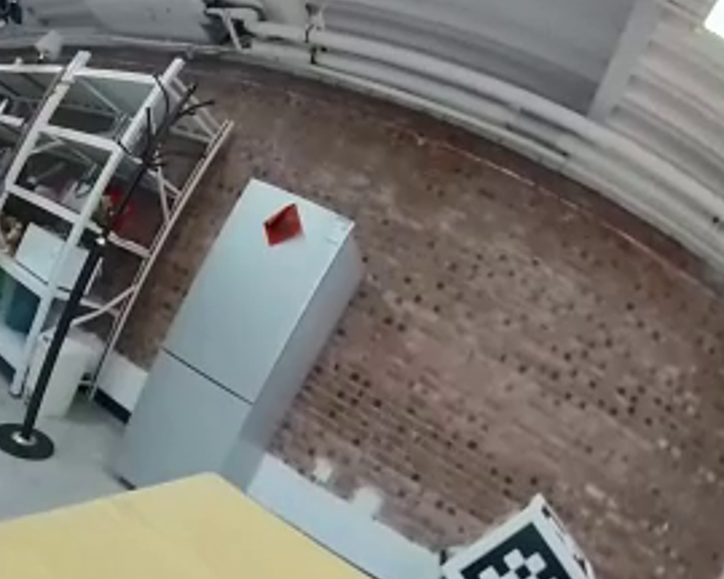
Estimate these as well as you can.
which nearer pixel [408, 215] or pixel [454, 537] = pixel [454, 537]
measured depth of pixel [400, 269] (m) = 2.19
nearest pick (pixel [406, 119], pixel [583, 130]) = pixel [583, 130]
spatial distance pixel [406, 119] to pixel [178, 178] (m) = 1.47
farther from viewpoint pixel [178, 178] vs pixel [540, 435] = pixel [178, 178]
